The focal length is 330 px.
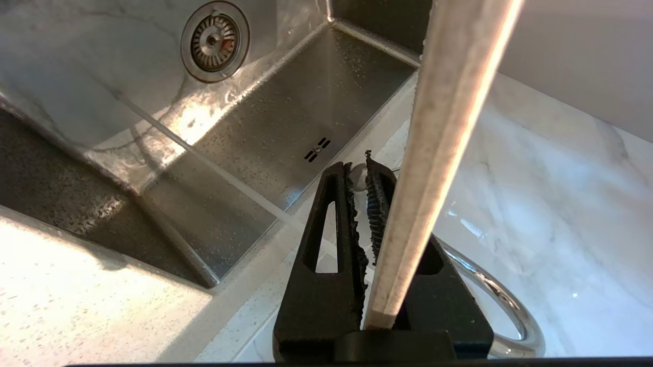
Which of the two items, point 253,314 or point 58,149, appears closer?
point 58,149

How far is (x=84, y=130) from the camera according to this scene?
1.303 feet

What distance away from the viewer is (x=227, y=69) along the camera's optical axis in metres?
0.51

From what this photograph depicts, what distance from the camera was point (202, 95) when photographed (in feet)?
1.65

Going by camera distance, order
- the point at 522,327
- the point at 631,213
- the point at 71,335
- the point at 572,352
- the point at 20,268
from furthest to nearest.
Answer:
the point at 631,213 → the point at 572,352 → the point at 522,327 → the point at 71,335 → the point at 20,268

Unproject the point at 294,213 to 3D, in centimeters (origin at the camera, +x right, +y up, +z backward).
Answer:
(-4.7, -4.4, -48.3)

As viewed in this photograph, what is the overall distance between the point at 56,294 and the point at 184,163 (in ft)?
1.04

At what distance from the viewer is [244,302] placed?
50.5 cm

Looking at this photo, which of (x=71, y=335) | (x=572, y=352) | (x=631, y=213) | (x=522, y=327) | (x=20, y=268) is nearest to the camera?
(x=20, y=268)

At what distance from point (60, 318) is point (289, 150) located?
35.1 cm

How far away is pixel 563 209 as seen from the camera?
1.799ft

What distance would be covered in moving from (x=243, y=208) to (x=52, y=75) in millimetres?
266

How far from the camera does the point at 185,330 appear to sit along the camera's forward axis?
405mm

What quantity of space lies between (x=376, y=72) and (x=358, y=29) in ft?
0.33

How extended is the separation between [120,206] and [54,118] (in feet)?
0.47

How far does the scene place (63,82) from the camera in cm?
35.1

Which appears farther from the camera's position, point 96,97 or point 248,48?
point 248,48

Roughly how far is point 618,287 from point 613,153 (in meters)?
0.25

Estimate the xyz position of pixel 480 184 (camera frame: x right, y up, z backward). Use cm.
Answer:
(27.2, -0.2, -57.9)

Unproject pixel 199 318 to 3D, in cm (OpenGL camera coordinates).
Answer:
(-16.2, -17.2, -41.8)

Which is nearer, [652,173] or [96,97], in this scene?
[96,97]

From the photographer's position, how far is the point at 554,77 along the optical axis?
2.061ft

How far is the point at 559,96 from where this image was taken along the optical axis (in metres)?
0.65
